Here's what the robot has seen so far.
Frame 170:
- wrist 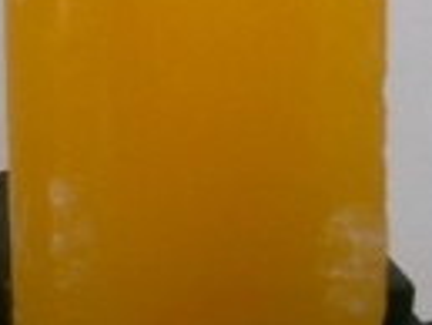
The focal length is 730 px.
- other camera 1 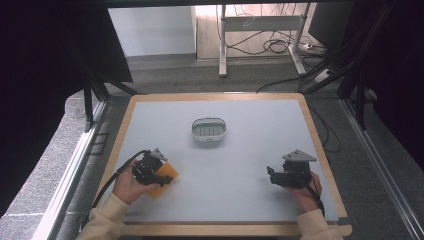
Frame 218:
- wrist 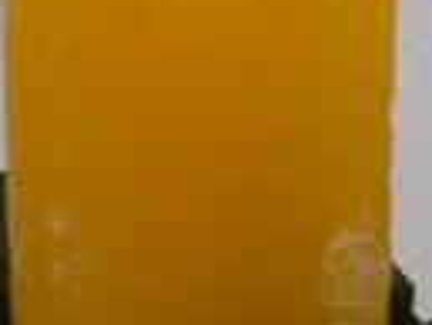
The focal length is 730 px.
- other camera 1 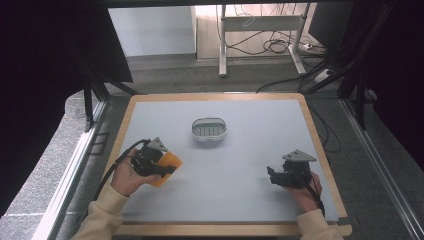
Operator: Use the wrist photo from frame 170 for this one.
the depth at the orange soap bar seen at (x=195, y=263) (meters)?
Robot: 0.070
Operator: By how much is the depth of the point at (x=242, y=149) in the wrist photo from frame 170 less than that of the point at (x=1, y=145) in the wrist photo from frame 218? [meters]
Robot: 0.128
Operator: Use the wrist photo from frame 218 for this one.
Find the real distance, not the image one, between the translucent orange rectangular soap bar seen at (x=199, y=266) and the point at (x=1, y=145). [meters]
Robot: 0.142
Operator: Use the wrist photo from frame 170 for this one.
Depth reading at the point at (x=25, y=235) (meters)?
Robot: 0.069
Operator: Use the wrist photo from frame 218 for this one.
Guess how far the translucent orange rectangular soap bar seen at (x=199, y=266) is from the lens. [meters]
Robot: 0.070
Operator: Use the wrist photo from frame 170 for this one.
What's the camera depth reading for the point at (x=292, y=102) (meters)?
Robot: 0.072
